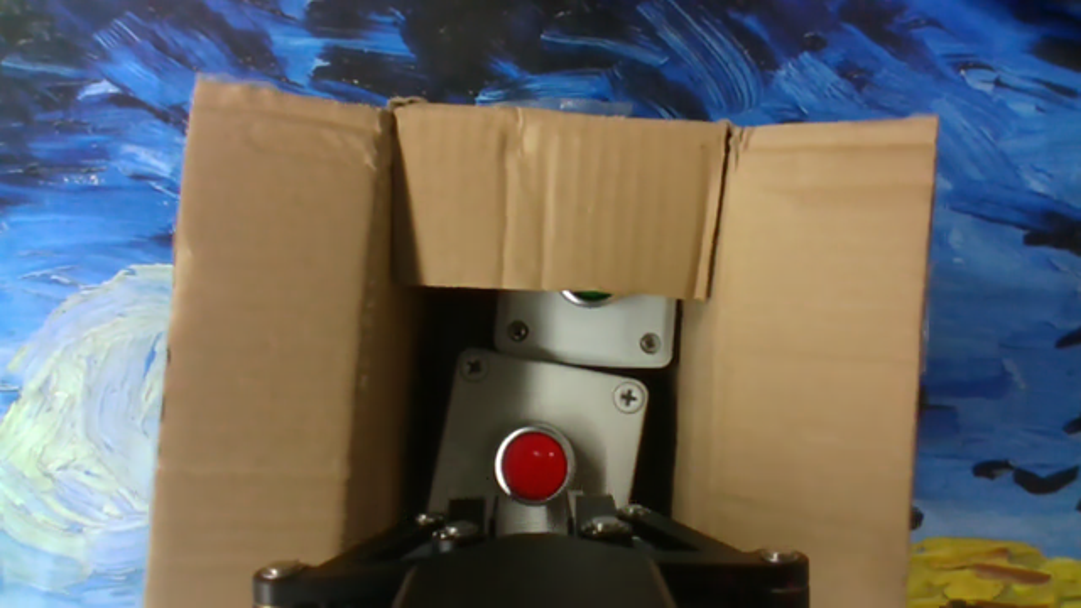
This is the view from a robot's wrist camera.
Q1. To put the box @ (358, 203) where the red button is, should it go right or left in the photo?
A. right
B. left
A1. A

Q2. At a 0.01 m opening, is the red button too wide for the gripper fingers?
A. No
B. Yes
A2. B

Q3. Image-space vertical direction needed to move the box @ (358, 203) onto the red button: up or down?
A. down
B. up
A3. A

